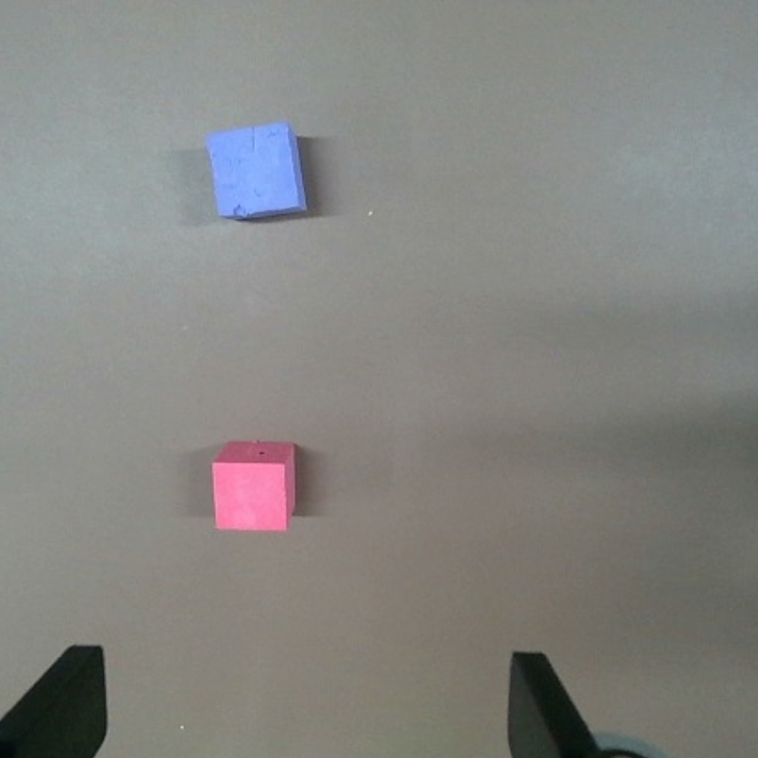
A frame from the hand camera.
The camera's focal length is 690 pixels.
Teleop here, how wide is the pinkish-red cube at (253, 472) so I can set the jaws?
Around 2.6 inches
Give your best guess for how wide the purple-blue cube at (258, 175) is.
Around 2.4 inches
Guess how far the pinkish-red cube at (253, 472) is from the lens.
Around 22.0 inches
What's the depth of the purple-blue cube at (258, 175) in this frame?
Around 19.6 inches
